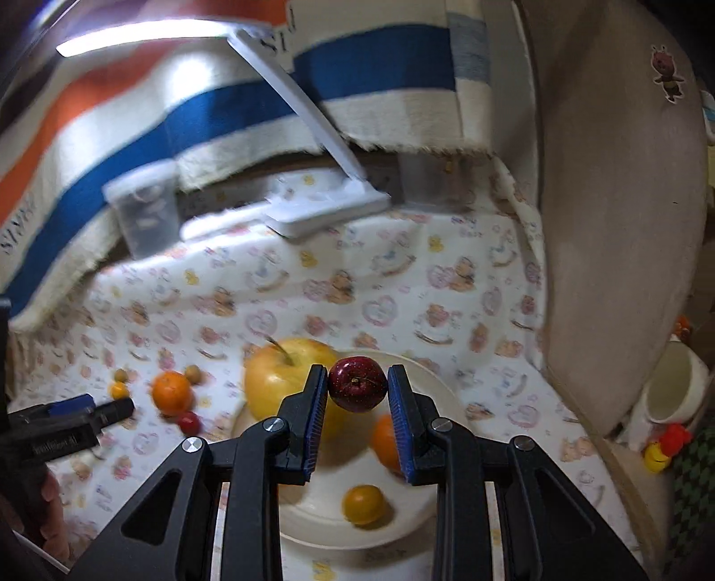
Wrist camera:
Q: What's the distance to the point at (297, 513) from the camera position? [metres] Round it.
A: 0.15 metres
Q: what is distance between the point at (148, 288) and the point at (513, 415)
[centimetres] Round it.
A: 42 centimetres
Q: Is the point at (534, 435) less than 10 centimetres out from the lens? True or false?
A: False
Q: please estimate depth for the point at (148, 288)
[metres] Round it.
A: 0.25 metres
